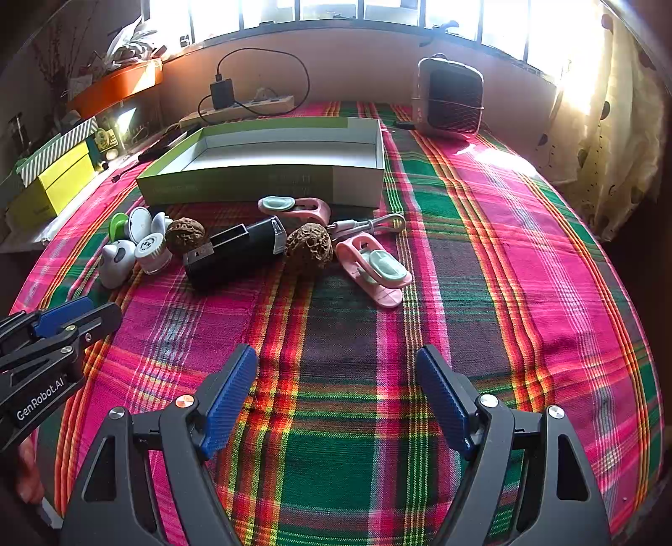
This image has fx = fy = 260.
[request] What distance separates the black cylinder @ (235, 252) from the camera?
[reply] about 0.143 m
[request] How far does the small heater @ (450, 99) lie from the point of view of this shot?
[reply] about 0.277 m
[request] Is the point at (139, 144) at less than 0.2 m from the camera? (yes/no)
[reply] no
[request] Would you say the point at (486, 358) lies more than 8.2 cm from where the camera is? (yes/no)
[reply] yes
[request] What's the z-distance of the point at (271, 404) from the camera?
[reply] about 0.105 m
